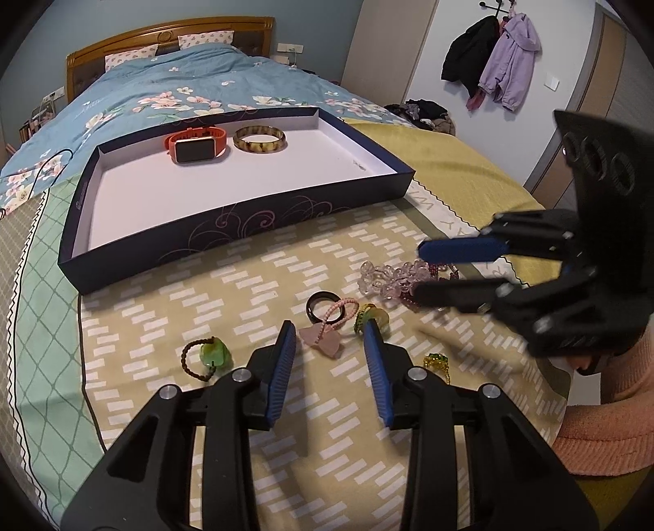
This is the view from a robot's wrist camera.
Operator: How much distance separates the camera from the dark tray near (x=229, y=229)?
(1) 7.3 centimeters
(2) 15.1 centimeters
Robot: (2) 15.1 centimeters
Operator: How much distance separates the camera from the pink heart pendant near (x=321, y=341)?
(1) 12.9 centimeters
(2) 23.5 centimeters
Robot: (1) 12.9 centimeters
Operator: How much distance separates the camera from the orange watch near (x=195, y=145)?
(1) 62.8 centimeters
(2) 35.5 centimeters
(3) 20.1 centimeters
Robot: (3) 20.1 centimeters
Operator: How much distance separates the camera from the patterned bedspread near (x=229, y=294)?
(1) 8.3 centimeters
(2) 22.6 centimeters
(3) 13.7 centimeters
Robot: (3) 13.7 centimeters
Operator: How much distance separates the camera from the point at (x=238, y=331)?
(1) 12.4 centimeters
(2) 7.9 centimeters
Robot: (1) 12.4 centimeters
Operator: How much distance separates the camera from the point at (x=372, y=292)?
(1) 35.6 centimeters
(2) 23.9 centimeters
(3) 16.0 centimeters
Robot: (3) 16.0 centimeters
